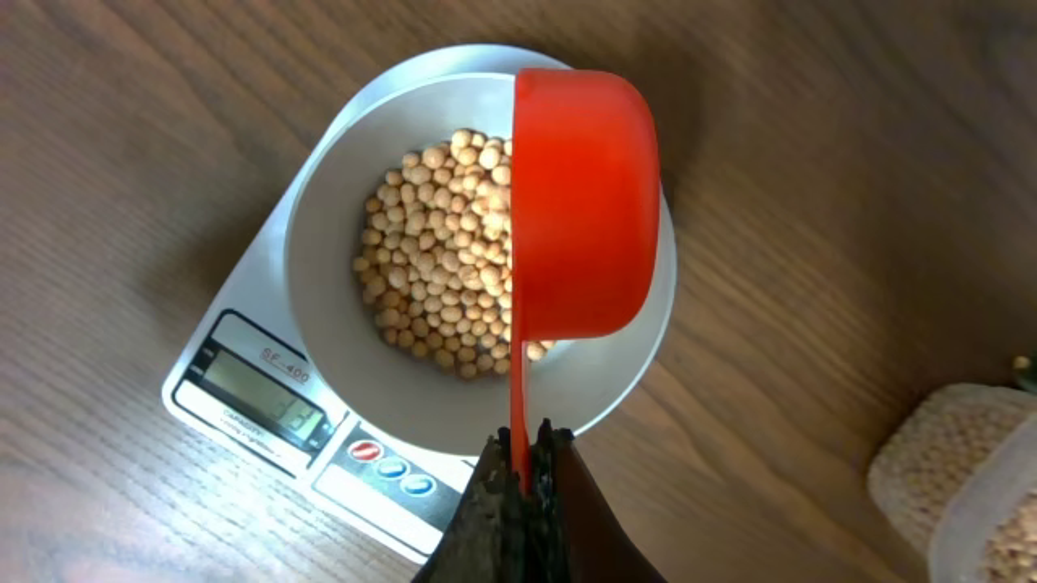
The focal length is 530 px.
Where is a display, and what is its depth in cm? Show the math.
Pixel: (232, 374)
Edge pixels: (212, 363), (314, 427)
Span in pixels = √((314 − 212)² + (427 − 363)²) = 120 px
Actual span ≈ 5.1 cm
Depth = focal length × actual span / span in pixels = 530 × 5.1 / 120 = 22.5 cm
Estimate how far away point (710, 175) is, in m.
0.24
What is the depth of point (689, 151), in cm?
24.0
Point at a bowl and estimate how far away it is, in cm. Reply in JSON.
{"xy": [433, 410], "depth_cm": 18.4}
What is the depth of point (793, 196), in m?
0.25
